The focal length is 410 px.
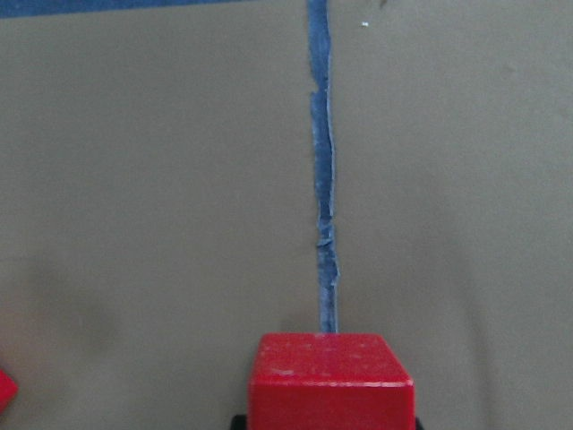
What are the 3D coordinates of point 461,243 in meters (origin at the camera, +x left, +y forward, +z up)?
(-0.075, 0.178, -0.013)

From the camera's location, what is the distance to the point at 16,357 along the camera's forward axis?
0.613ft

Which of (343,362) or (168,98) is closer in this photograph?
(343,362)

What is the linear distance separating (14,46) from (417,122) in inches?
7.33

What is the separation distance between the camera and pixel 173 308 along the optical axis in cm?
18.4

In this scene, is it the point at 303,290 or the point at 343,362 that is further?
the point at 303,290

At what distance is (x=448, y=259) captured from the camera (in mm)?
178

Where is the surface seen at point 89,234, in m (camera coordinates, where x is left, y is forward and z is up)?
(0.089, 0.186, -0.009)

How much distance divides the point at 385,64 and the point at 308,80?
34 mm

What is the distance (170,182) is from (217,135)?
1.16 inches

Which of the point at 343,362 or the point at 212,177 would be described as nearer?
the point at 343,362

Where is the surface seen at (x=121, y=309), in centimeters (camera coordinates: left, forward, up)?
(7.4, 18.5, -4.3)

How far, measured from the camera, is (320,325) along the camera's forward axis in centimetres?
18.0

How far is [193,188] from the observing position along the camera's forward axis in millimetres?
184

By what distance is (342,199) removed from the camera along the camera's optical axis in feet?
0.594

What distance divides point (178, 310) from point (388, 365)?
0.095 meters

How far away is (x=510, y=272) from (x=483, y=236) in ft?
0.063

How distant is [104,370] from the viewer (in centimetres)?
18.5

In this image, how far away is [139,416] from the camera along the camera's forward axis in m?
0.183

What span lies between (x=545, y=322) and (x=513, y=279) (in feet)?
0.074

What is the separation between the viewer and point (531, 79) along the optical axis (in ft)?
0.583
